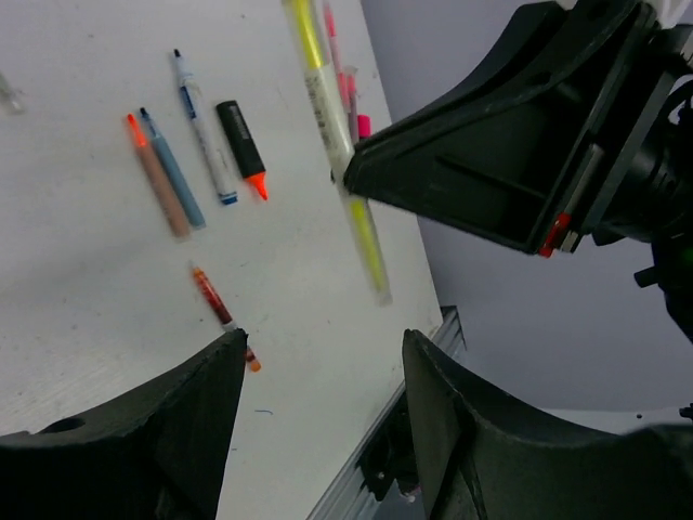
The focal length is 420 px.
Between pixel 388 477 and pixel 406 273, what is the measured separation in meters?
0.302

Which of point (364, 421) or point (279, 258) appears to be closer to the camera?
point (279, 258)

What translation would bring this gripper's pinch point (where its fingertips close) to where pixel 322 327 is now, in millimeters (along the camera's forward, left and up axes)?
(350, 28, -51)

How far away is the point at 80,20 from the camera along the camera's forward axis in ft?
1.003

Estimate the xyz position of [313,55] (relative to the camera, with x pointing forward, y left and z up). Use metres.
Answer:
(0.137, 0.013, 0.068)

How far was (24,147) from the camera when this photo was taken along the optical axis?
0.882 feet

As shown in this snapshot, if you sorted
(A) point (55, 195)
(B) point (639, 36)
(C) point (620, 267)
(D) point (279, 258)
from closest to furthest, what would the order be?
(B) point (639, 36) → (A) point (55, 195) → (D) point (279, 258) → (C) point (620, 267)

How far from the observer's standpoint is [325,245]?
52.1 centimetres

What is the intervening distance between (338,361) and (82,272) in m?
0.306

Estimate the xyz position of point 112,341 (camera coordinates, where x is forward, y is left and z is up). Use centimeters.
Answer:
(30.1, 17.4, -5.6)

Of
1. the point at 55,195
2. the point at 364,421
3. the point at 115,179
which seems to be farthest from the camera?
the point at 364,421

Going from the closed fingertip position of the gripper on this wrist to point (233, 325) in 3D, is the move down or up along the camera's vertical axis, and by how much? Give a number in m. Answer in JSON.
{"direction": "down", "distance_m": 0.032}

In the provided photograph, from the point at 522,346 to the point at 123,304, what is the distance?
2.299 ft

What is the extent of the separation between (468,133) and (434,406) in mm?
107

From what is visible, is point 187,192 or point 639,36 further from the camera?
point 187,192

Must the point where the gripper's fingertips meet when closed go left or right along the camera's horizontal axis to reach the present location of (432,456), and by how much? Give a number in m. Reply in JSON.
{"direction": "right", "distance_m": 0.027}

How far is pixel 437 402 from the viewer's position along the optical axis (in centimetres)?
9.5

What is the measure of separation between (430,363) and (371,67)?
649 mm

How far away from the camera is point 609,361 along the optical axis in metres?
0.726

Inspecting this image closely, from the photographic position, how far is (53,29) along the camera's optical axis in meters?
0.290

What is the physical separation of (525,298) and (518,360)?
136 millimetres

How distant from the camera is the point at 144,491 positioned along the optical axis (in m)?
0.071

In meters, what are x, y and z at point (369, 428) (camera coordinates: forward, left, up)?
(0.558, -0.022, -0.219)

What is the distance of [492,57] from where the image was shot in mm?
183

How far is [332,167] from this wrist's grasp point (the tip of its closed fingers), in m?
0.061

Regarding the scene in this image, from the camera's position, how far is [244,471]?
38.4 cm

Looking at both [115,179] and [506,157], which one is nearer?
[506,157]
